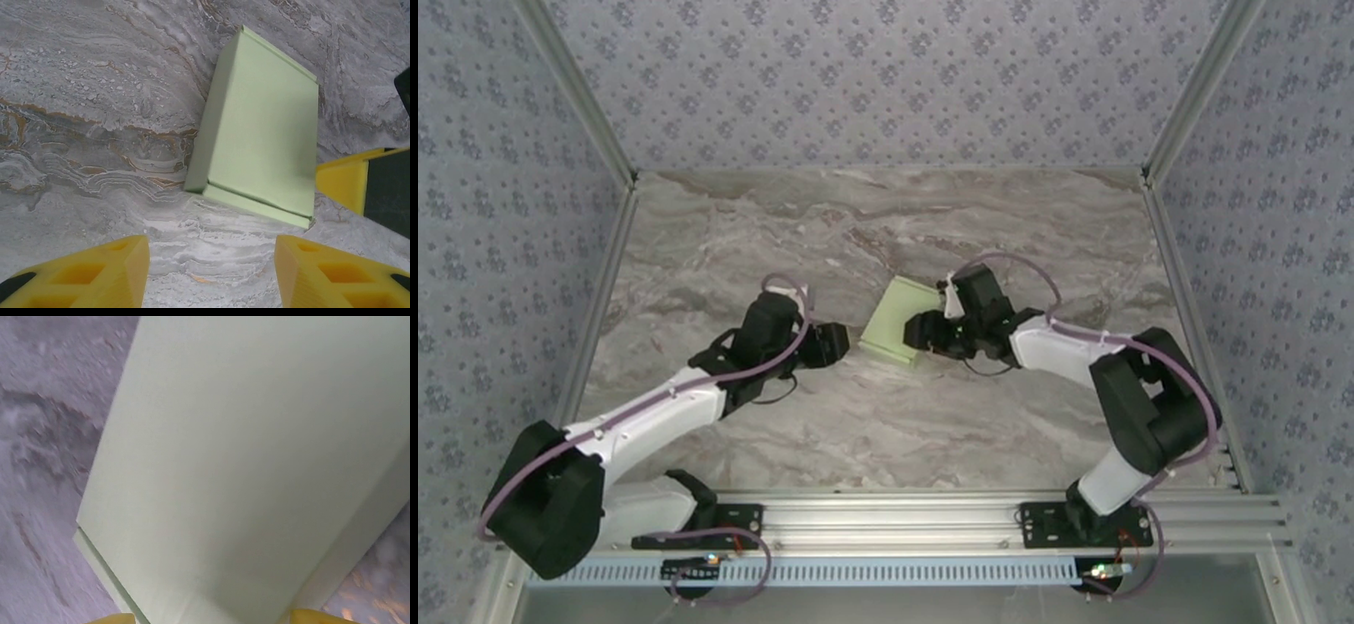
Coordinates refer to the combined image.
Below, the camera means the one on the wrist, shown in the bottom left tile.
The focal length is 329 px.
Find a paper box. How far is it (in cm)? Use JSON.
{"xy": [275, 452], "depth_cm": 8.6}
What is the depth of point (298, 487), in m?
0.08
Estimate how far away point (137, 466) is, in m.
0.12
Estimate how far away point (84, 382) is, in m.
0.22
